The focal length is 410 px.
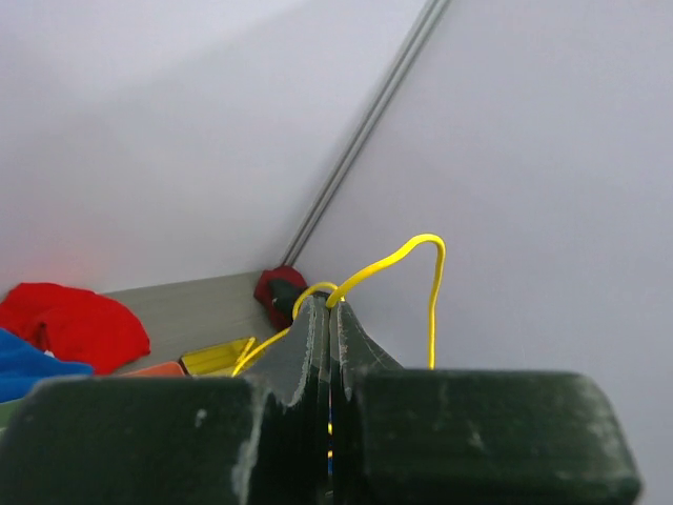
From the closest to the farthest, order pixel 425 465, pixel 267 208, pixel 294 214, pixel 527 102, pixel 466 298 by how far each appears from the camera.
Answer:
pixel 425 465, pixel 527 102, pixel 466 298, pixel 267 208, pixel 294 214

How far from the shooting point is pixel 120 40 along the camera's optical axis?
53.1 centimetres

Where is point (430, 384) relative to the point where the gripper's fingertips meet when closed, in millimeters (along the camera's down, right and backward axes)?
(-7, 11, 115)

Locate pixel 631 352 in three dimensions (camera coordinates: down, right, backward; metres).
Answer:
(0.159, 0.477, -0.662)

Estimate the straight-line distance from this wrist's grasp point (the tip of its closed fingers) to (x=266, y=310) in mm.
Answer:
882

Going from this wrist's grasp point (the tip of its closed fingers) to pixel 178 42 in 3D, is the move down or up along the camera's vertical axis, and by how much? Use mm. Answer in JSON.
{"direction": "up", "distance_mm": 318}

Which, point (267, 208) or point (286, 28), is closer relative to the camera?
point (286, 28)

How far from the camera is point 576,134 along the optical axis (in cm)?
68.9

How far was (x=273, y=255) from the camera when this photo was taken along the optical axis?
43.75 inches

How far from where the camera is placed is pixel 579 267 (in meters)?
0.702

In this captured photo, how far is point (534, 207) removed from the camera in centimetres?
74.1

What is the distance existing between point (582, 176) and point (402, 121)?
1.237 feet

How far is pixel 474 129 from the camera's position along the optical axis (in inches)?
31.46

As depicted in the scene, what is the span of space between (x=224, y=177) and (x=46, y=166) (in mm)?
300

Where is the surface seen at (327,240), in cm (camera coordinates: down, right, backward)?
(-3.7, -2.6, -106.2)

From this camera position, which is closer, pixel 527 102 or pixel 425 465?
pixel 425 465

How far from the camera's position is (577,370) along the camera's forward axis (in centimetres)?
71.4

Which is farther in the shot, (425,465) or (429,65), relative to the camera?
(429,65)

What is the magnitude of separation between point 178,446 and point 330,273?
1.031 meters

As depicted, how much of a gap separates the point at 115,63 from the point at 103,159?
0.148 m

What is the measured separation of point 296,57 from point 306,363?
2.423 ft

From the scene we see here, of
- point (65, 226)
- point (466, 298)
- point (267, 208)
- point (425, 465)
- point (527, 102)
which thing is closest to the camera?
point (425, 465)

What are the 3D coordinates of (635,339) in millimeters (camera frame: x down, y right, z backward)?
(136, 481, -658)

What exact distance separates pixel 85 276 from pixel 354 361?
2.679ft

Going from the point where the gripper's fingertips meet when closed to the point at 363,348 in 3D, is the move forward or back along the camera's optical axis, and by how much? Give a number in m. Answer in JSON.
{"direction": "back", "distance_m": 0.057}

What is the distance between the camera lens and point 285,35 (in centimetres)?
67.7

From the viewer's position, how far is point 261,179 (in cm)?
87.9
